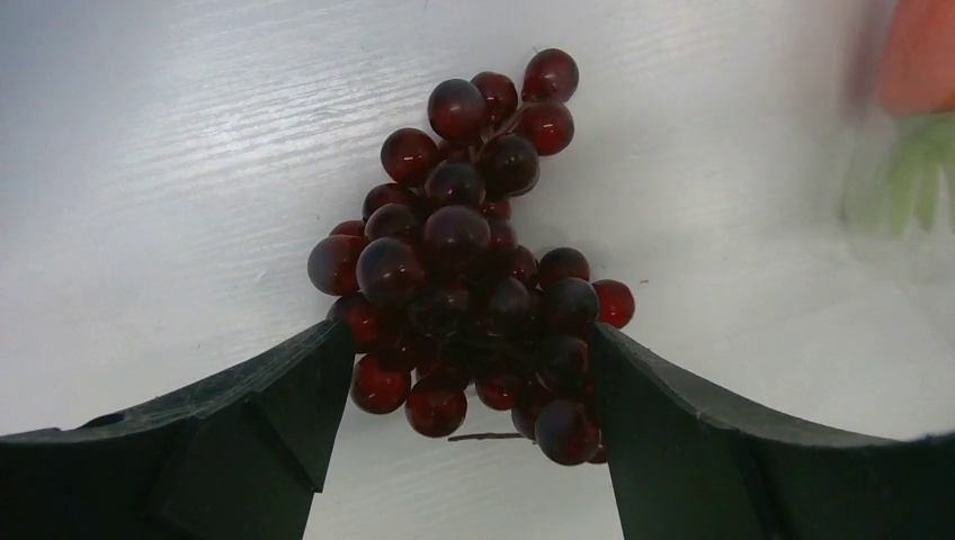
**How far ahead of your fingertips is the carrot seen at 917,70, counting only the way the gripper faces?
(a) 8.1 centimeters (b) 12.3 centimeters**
(b)

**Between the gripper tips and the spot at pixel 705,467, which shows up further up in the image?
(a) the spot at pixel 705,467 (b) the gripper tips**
(b)

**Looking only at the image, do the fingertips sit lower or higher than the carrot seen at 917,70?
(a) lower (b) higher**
(a)

